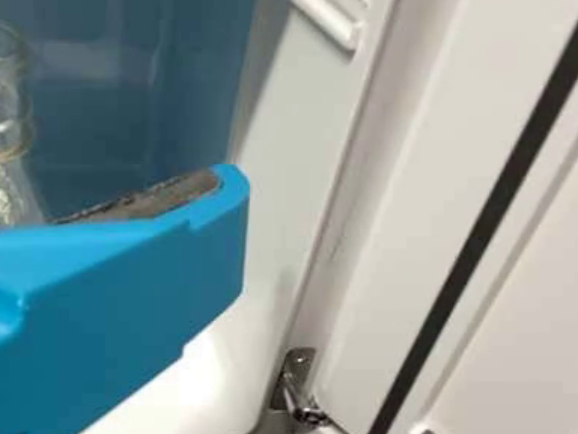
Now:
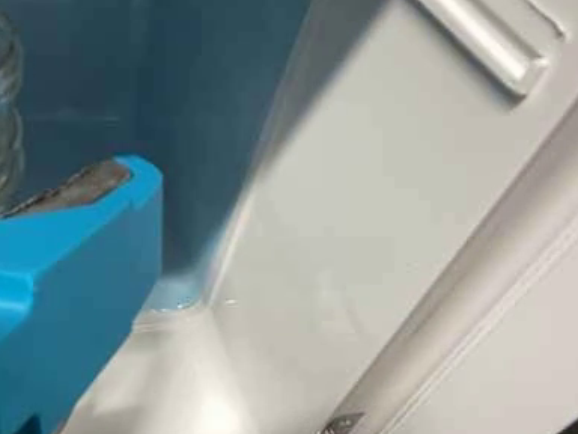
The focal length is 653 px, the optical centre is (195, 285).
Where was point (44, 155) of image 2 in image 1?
[85, 198]
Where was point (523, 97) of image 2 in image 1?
[354, 51]
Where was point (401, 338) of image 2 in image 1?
[319, 262]
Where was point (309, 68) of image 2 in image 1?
[253, 79]
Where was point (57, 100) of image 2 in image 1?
[98, 156]
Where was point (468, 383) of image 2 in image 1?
[370, 290]
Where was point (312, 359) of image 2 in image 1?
[268, 303]
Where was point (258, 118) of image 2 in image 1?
[227, 128]
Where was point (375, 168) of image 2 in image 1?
[292, 135]
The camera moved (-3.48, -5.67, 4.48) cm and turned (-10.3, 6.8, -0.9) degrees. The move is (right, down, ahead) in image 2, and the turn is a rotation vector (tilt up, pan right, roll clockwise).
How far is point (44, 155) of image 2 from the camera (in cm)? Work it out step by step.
Same point in image 1: (85, 198)
Lens distortion: small
Without the rotation = (85, 198) rotated by (10.3, -6.8, 0.9) degrees = (-1, 67)
Disparity in y = 67 − 155 = -88 px
Pixels from centre = 67 − 285 = -218 px
Depth = (focal length × move down − pixels from centre × move ahead) / disparity = (653 × (-5.67) − (-218) × 4.48) / (-88) = (-3702.51 − (-976.64)) / (-88) = -2725.87 / (-88) = 31.0 cm
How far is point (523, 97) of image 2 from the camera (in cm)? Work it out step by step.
Same point in image 1: (354, 51)
Lens distortion: small
Without the rotation = (354, 51) rotated by (10.3, -6.8, 0.9) degrees = (288, -83)
Disparity in x = 288 − 523 = -235 px
Pixels from centre = 288 − 195 = 93 px
Depth = (focal length × move right − pixels from centre × move ahead) / disparity = (653 × (-3.48) − 93 × 4.48) / (-235) = (-2272.44 − 416.64) / (-235) = -2689.08 / (-235) = 11.4 cm
